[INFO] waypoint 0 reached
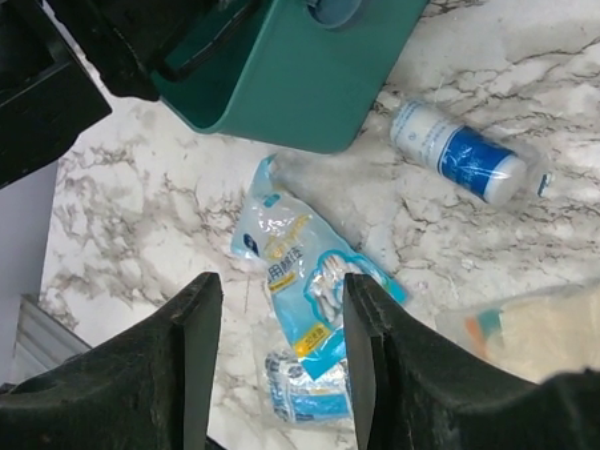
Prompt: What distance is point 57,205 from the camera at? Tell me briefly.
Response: I'd say 689 mm.

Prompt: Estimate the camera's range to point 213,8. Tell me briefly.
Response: 267 mm, roughly.

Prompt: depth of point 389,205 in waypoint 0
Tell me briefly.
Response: Roughly 359 mm from the viewpoint.

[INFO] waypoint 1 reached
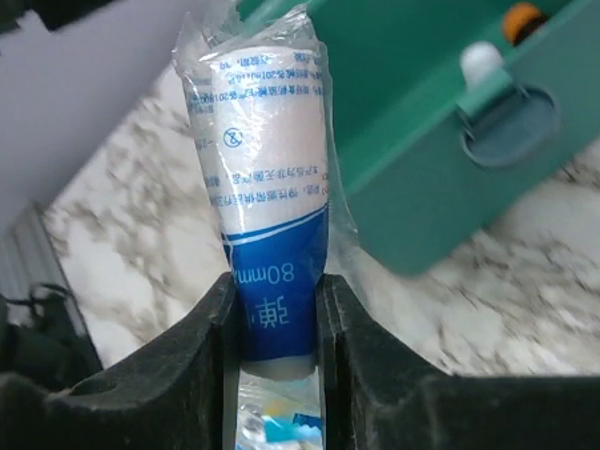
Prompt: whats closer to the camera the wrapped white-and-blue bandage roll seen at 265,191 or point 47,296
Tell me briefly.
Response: The wrapped white-and-blue bandage roll seen at 265,191, it seems.

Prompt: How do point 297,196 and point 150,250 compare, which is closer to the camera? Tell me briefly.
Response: Point 297,196 sits closer.

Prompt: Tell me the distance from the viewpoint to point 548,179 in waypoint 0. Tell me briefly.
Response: 291 mm, roughly.

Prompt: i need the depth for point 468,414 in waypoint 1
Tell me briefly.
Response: 34 mm, roughly.

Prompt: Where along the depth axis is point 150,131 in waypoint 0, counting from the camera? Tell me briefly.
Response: Roughly 552 mm from the viewpoint.

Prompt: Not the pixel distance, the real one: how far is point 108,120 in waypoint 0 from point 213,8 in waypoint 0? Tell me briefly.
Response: It comes to 389 mm.

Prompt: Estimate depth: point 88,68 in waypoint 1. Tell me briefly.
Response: Close to 675 mm.

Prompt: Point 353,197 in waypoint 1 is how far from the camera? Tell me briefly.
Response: 274 mm from the camera.

